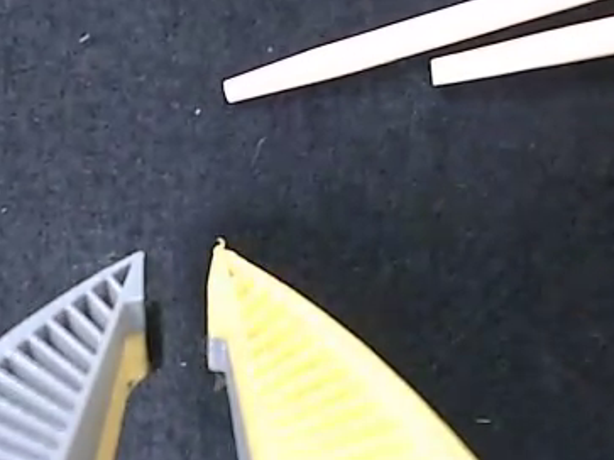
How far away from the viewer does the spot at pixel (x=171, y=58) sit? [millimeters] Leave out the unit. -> 131
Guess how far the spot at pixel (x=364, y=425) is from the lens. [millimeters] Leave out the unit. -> 90
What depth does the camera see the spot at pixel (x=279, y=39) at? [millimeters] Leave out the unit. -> 130
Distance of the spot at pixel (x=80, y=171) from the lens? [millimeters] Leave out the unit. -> 133
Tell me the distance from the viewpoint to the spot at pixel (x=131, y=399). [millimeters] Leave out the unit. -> 135
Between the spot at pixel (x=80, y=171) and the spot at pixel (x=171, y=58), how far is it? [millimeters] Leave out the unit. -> 26
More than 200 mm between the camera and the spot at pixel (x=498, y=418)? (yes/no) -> No.
